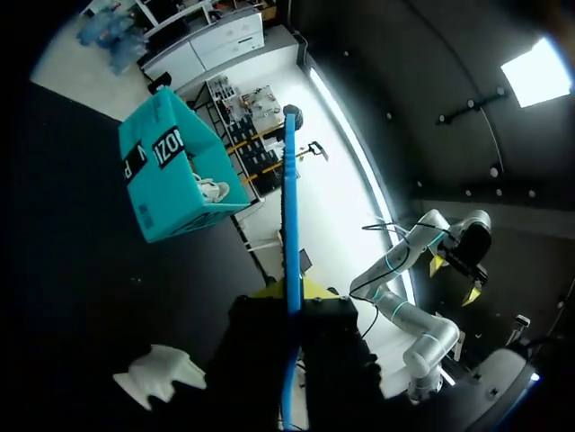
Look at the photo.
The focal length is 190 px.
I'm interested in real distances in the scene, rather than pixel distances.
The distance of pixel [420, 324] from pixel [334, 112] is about 3.35 m.
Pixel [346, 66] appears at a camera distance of 2.70 m.
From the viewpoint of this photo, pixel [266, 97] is 3.11 m away.
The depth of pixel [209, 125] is 3.07 m.
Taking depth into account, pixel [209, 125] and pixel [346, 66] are 2.84 m apart.
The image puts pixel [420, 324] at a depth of 0.41 m.
